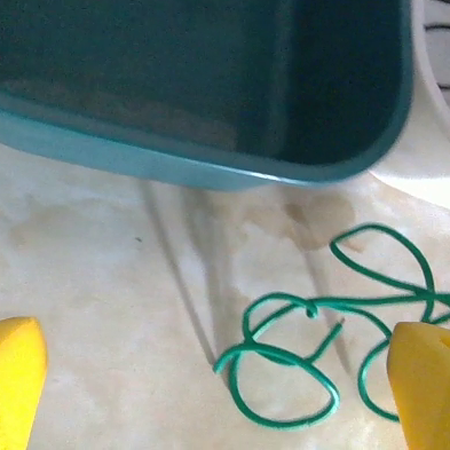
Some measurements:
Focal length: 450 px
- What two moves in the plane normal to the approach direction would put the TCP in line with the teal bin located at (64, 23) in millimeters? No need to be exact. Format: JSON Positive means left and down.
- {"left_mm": 60, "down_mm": -50}
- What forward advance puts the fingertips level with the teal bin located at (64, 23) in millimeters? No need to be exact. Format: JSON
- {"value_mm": 114}
